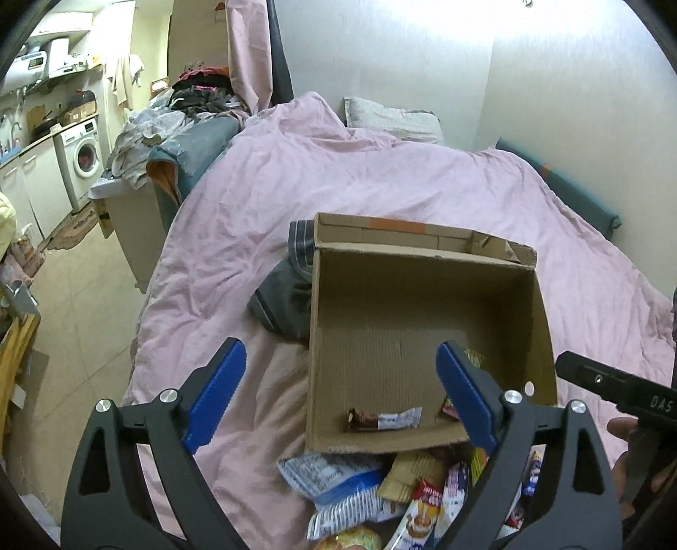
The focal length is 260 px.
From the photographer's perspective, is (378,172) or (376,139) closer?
(378,172)

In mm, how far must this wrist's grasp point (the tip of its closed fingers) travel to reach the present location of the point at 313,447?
108

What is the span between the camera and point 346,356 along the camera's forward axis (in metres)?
0.297

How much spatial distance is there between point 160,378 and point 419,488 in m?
0.312

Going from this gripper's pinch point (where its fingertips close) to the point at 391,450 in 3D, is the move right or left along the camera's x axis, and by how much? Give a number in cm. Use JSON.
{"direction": "right", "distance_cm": 4.0}

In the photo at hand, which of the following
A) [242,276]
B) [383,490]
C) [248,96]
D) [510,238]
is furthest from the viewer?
[248,96]

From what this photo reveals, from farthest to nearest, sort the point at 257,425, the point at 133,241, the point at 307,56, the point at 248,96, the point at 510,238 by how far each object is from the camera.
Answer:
the point at 307,56 → the point at 248,96 → the point at 133,241 → the point at 510,238 → the point at 257,425

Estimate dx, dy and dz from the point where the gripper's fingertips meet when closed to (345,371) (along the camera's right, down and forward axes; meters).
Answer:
(0.006, 0.081, 0.156)

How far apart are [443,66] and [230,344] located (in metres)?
1.883

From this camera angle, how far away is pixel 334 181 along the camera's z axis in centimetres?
71.9

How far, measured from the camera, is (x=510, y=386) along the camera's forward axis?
28.2 centimetres

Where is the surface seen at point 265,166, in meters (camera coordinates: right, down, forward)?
(-0.182, -0.252, 0.579)

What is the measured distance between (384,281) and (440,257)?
7.3 cm

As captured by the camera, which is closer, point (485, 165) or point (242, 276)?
point (242, 276)

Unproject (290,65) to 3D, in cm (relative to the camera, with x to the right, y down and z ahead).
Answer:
(-28.6, -118.0, 113.8)

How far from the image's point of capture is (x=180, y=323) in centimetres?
31.3

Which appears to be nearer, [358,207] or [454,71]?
[358,207]

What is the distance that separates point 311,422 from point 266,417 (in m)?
0.109

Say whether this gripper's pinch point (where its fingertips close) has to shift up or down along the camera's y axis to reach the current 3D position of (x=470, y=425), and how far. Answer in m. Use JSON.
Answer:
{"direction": "down", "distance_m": 0.018}

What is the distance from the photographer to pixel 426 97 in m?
1.348

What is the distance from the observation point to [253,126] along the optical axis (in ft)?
2.034

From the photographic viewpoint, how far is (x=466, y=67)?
1194 mm

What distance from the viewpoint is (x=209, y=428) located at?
0.220ft

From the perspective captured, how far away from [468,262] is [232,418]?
31.2 centimetres

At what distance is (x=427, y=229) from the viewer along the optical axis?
43.3 cm

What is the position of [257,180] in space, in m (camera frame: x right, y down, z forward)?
(-0.183, -0.198, 0.530)

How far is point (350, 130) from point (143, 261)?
957 mm
